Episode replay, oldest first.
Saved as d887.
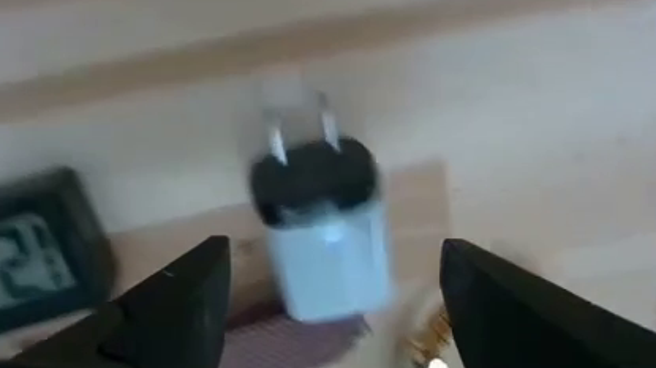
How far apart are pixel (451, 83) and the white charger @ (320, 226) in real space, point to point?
about 5.5cm

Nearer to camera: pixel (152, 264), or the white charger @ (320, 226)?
the white charger @ (320, 226)

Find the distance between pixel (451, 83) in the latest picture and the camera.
about 13.7cm

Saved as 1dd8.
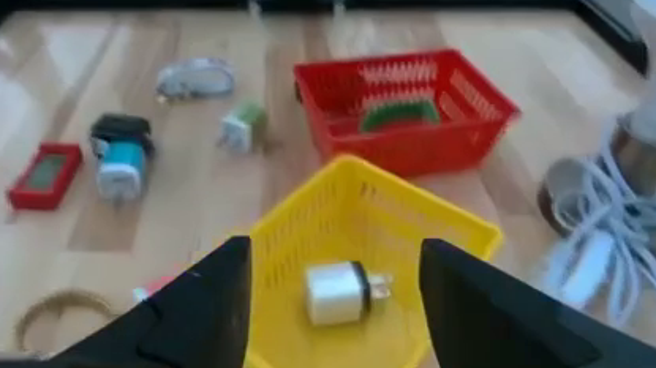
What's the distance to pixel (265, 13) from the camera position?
about 64.4cm

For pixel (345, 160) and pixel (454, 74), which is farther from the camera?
pixel (454, 74)

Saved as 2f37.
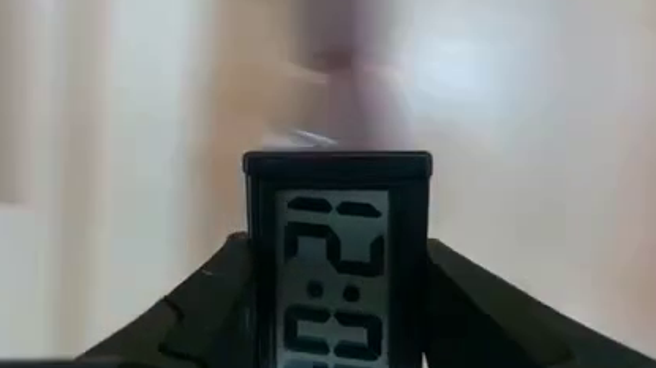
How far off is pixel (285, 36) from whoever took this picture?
about 17.1cm

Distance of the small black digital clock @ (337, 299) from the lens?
about 9.5cm

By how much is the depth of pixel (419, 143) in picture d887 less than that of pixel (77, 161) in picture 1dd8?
25.6cm

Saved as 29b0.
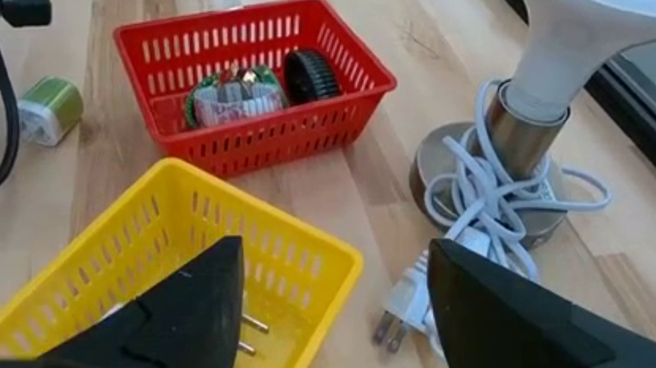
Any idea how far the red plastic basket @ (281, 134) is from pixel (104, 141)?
about 12.2cm

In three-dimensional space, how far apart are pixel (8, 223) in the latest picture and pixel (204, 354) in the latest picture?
about 26.2cm

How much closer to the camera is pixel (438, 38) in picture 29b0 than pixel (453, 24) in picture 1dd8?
17.9cm

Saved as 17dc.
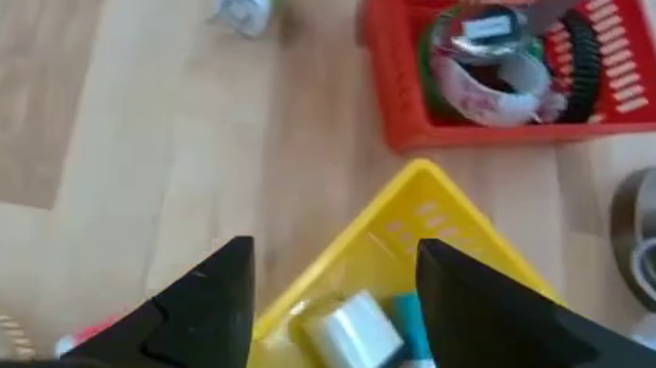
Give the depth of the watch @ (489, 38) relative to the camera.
about 25.9cm

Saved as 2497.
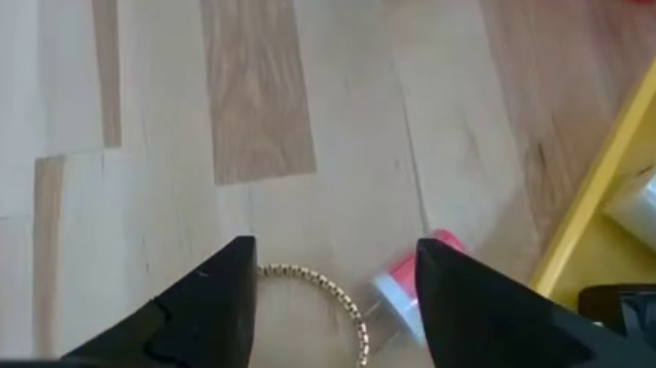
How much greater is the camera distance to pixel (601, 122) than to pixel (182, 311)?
about 16.1cm

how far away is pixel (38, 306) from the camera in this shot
about 22.0cm

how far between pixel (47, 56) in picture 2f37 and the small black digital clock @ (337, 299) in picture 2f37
about 13.4cm

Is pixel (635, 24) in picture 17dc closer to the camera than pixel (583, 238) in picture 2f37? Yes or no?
no

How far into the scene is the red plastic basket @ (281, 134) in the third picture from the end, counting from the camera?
about 31.0cm

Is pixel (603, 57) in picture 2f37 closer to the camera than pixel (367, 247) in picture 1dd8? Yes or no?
yes

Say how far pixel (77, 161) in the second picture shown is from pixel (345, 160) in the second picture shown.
about 22.0cm

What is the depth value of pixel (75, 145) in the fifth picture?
about 22.0cm

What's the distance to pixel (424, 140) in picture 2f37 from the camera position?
about 18.0cm

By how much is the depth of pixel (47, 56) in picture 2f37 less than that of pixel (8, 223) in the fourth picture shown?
11.6cm

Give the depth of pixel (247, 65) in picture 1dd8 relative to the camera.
about 54.3cm

